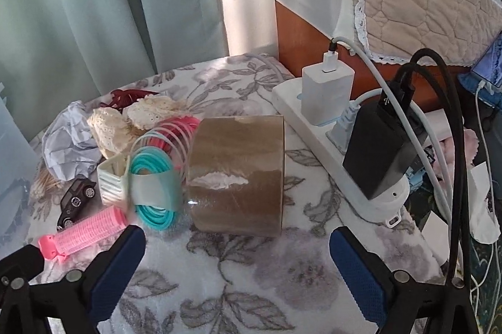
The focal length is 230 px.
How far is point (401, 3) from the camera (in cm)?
15.2
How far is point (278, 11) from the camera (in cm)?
30.2
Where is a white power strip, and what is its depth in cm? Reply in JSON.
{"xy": [331, 155], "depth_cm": 19.1}
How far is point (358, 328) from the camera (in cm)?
11.4
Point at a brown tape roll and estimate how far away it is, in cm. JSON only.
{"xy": [237, 175], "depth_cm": 13.1}
